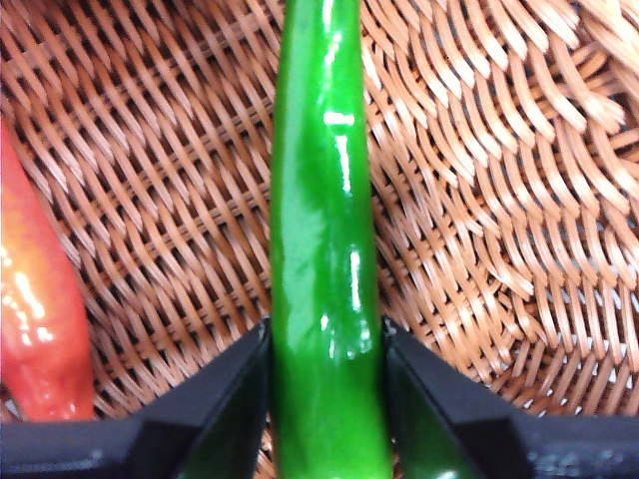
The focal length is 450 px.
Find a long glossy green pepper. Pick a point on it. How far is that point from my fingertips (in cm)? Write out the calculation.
Where the fingertips would meet: pixel (326, 331), depth ≈ 13.3 cm
Long glossy green pepper: pixel (321, 250), depth ≈ 10.4 cm
Ahead = object depth - fingertip depth = 10.4 - 13.3 = -2.9 cm
Right of the fingertips ≈ -0.1 cm
Down from the fingertips ≈ -2.4 cm
Distance = √(ahead² + right² + down²) = √((-2.9)² + (-0.1)² + (-2.4)²) = 3.8 cm
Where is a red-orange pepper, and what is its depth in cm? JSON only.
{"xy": [35, 319], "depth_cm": 11.2}
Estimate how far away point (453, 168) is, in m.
0.140
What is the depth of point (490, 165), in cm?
12.9
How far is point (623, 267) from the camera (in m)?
0.115
